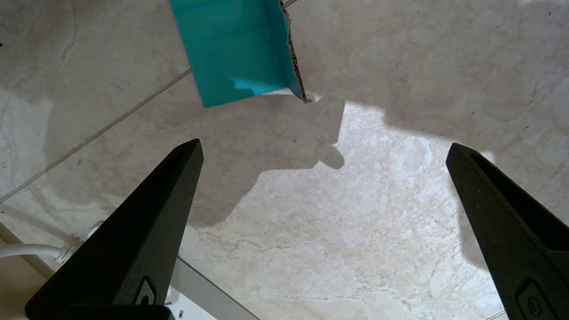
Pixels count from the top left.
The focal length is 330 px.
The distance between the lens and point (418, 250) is 28.4 centimetres.
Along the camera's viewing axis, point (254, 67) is 23.5 centimetres out.
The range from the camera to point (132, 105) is 24.5 centimetres.
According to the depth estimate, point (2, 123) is 25.0 centimetres from the camera.
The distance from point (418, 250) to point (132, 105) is 26.3 centimetres.
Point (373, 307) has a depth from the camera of 30.3 centimetres.
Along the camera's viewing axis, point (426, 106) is 24.5 centimetres out.
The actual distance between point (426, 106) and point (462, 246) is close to 13.4 centimetres.
